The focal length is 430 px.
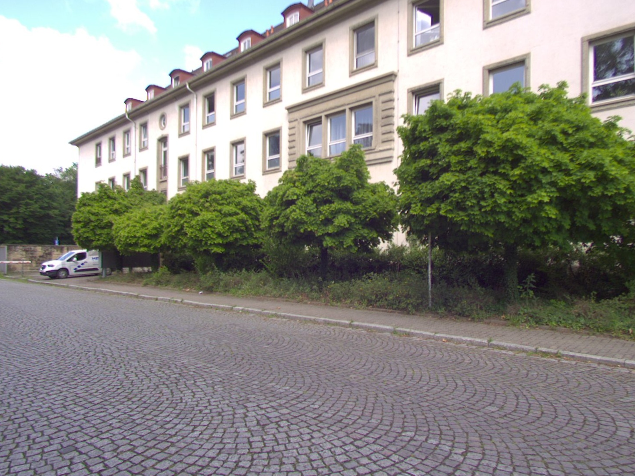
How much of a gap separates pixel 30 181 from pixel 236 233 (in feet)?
253

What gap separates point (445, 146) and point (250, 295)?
8835mm

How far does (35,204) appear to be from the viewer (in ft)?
253

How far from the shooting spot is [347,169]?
12981 mm

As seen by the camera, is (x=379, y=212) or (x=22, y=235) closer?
(x=379, y=212)

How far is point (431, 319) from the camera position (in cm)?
984

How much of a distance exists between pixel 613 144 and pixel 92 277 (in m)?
30.5

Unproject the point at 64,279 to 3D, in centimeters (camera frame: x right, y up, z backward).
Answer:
(-1612, -260, -2753)

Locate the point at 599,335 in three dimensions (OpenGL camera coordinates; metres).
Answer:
(5.12, -1.71, -7.86)

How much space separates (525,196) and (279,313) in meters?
6.52

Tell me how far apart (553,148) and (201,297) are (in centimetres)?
1245

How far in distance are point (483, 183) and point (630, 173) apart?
2586 millimetres

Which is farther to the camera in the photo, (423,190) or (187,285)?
(187,285)

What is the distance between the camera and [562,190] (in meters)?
7.91

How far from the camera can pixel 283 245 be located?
14.0m

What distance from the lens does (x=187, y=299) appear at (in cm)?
1557

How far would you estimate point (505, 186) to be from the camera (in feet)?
26.3

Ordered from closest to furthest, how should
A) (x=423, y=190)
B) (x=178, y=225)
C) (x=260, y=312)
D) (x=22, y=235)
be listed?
(x=423, y=190), (x=260, y=312), (x=178, y=225), (x=22, y=235)

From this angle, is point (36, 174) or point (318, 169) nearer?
point (318, 169)

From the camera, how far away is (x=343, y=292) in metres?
12.4

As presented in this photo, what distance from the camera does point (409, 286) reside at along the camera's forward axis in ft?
42.5

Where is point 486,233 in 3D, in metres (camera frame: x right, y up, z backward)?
(3.47, 0.09, -8.94)

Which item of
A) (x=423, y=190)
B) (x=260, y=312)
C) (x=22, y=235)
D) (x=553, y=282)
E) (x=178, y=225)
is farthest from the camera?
(x=22, y=235)
